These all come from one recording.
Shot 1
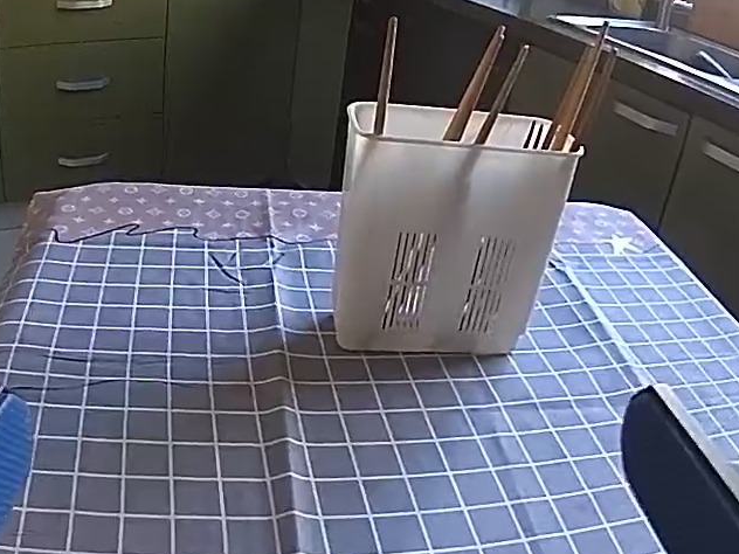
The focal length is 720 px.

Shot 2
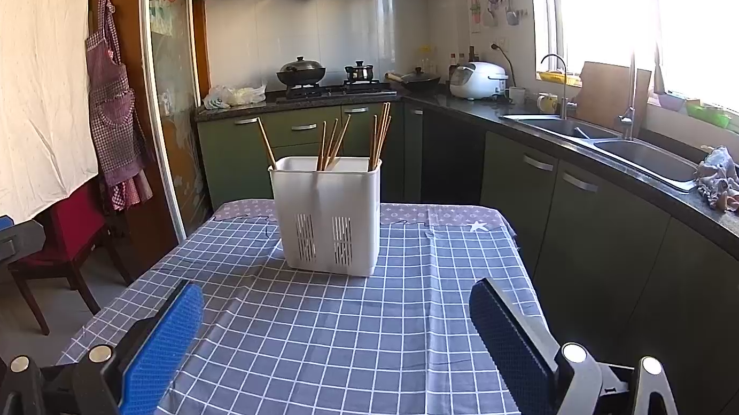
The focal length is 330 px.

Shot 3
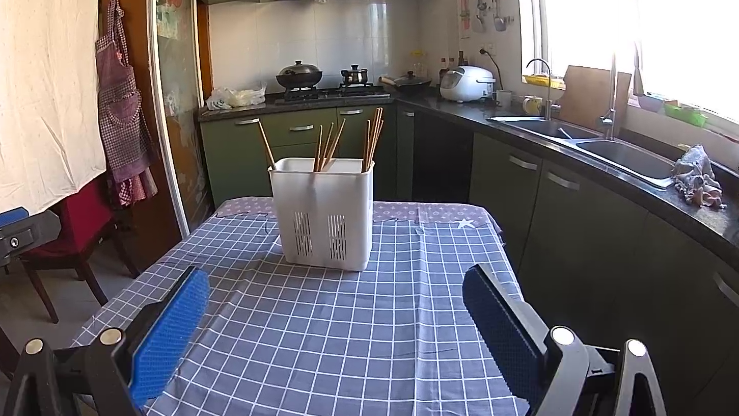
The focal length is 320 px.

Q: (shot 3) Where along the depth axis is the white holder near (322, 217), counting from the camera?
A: Roughly 43.7 cm.
